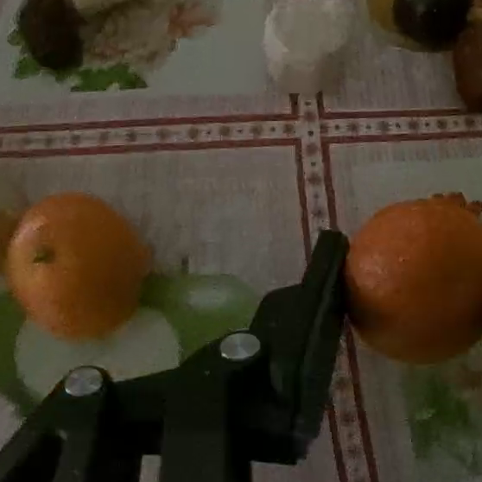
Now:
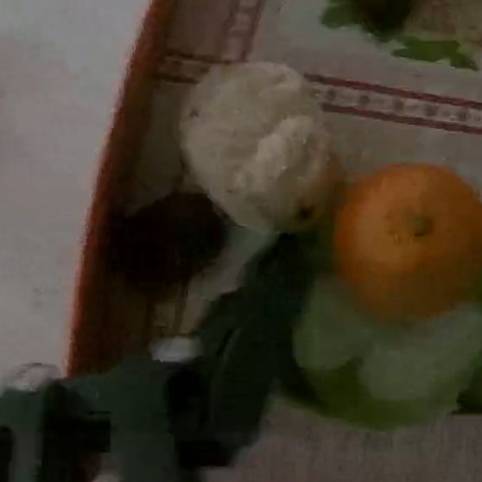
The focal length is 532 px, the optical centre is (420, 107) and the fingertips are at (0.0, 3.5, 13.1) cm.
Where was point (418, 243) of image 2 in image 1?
[42, 274]
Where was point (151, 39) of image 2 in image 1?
out of view
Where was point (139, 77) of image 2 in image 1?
out of view
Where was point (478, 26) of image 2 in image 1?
[149, 42]
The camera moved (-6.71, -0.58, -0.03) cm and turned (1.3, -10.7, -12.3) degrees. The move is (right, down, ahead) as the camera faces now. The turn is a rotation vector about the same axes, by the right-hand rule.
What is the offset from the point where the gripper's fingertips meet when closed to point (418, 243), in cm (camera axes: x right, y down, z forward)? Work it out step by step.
Match in image 1: (42, 274)
Lens distortion: too large to triangulate
Depth ≈ 10.2 cm
Right of the camera = (x - centre x) × depth / focal length = (418 - 420) × 10.2 / 532 = 0.0 cm
Down from the camera = (y - centre y) × depth / focal length = (243 - 107) × 10.2 / 532 = 2.6 cm
Offset = (right, down, depth) - fingertips = (0.0, 2.6, 10.2) - (0.0, 3.5, 13.1) = (0.0, -0.9, -2.9) cm
Between the fingers? maybe
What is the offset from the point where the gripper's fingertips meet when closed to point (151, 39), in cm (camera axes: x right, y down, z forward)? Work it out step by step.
Match in image 1: out of view, so can't triangulate
Depth ≈ 11.5 cm
Right of the camera ≈ -6.4 cm
Down from the camera ≈ -1.6 cm
Offset = (right, down, depth) - fingertips = (-6.4, -1.6, 11.5) - (0.0, 3.5, 13.1) = (-6.4, -5.1, -1.6) cm
Between the fingers? no
